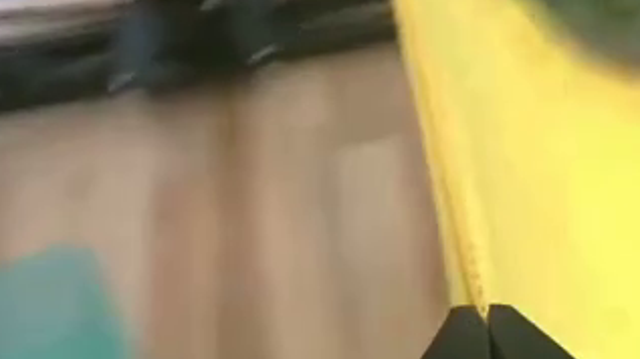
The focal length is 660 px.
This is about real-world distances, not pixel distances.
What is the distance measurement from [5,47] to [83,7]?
0.269 ft

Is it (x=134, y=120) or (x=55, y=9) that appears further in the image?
(x=55, y=9)

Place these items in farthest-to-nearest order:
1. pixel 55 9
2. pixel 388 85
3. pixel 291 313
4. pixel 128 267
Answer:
pixel 55 9 > pixel 388 85 > pixel 128 267 > pixel 291 313

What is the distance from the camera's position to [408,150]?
46.2 centimetres

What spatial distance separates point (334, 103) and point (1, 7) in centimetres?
34.5

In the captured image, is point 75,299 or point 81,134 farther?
point 81,134

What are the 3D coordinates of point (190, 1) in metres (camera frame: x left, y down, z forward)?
(0.094, -0.132, 0.514)

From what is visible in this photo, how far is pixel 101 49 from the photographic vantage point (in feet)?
1.847

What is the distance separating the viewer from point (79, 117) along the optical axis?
0.542 m

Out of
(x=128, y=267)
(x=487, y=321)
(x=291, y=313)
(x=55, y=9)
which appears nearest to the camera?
(x=487, y=321)

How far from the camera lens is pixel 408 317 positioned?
1.238 ft

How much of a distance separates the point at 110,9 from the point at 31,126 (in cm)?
13.5

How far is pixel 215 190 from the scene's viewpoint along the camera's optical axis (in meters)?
0.469

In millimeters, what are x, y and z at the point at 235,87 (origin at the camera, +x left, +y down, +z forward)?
(64, -71, 536)

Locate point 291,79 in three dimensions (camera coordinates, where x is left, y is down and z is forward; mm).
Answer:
(20, -78, 531)

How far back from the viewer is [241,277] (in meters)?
0.418

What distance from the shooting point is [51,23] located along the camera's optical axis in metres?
0.611

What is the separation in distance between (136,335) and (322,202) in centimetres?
14.1

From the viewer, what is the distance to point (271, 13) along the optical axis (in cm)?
55.8

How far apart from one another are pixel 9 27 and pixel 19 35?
2.3 centimetres

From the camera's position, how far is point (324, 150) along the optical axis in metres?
0.476

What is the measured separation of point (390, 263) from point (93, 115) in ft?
0.905

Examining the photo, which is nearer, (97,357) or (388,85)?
(97,357)
